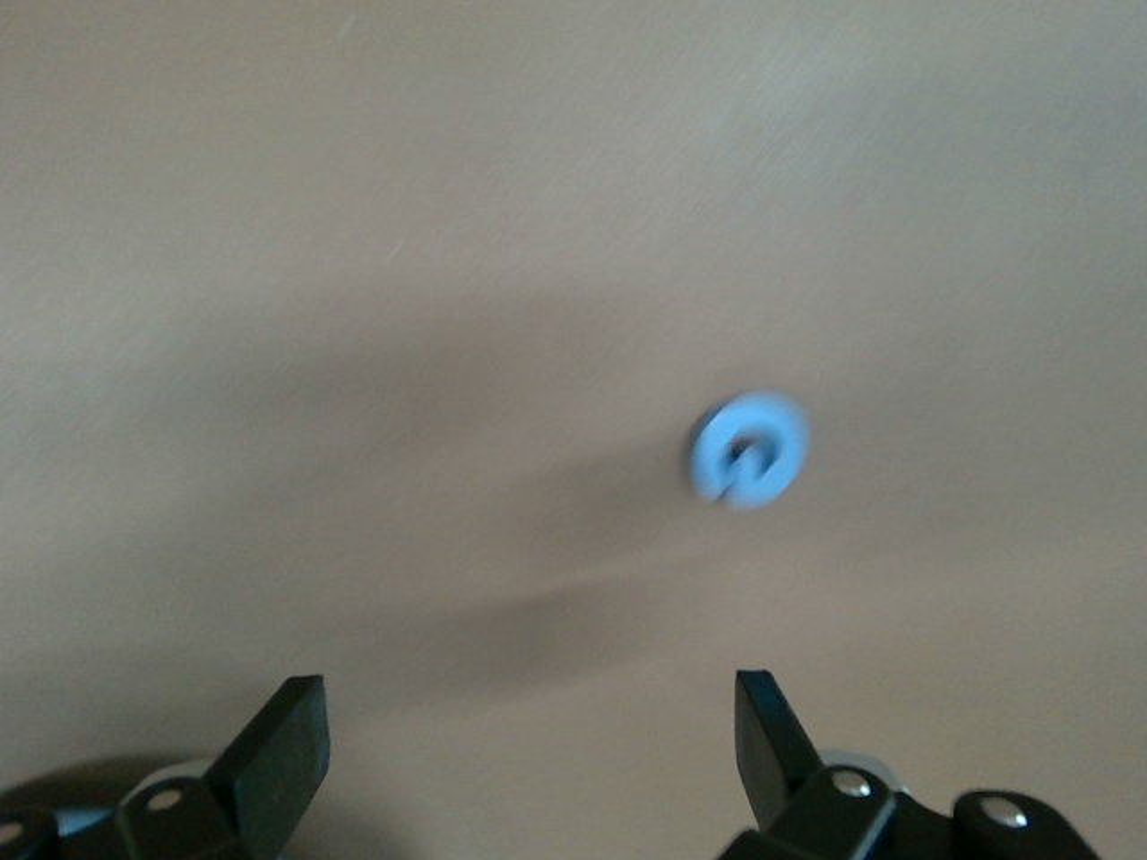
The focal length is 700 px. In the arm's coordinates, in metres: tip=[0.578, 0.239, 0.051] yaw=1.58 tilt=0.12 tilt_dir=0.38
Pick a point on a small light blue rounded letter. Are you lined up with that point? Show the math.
Small light blue rounded letter: at (750, 452)
Spot straight below the gripper: (533, 579)
Offset right in the picture: about 0.066 m
Offset up in the picture: about 0.041 m
Picture right, in the arm's axes = (cos(yaw), sin(yaw)) = (cos(1.58), sin(1.58)) = (-0.009, 1.000)
Picture up, in the arm's axes = (-sin(yaw), cos(yaw)) = (-1.000, -0.009)
Move = offset right * picture right + offset up * picture up = 0.066 * (-0.009, 1.000) + 0.041 * (-1.000, -0.009) = (-0.042, 0.066) m
Target = tip + move = (0.578, 0.239) + (-0.042, 0.066) = (0.536, 0.305) m
Length of the move = sqrt((-0.042)^2 + 0.066^2) = 0.078 m
Lined up (within 0.02 m)? 0.078 >= 0.02, so no
